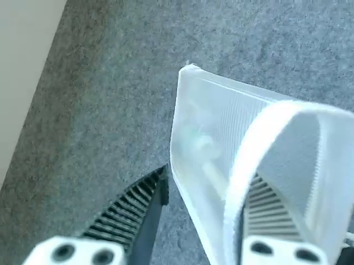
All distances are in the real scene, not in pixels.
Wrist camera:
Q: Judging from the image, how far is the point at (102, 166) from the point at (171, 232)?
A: 13.8 cm.
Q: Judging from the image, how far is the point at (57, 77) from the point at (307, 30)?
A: 38.1 cm.
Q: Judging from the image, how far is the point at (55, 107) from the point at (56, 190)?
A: 13.6 cm.
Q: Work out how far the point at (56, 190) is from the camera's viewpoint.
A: 39.6 cm.
